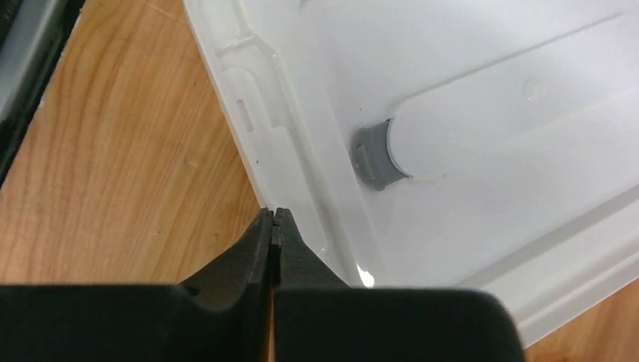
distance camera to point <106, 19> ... 143 mm
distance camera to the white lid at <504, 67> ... 199 mm
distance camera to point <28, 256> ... 143 mm
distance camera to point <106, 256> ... 152 mm
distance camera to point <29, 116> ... 139 mm
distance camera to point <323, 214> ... 177 mm
